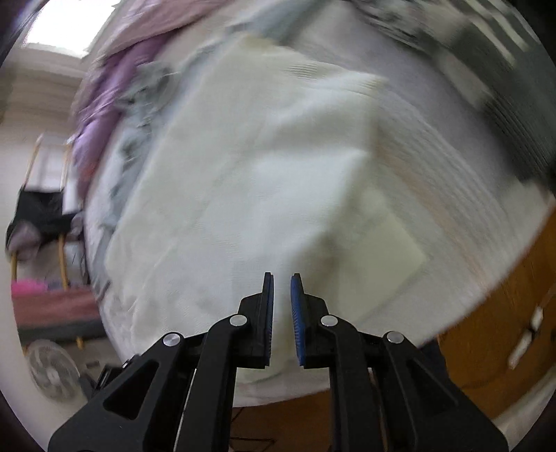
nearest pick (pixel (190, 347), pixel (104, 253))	pixel (190, 347)
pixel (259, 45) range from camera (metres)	0.18
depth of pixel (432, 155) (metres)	0.15
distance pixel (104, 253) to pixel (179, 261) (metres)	0.47
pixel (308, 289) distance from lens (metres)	0.19
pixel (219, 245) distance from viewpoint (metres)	0.24
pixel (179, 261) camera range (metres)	0.27
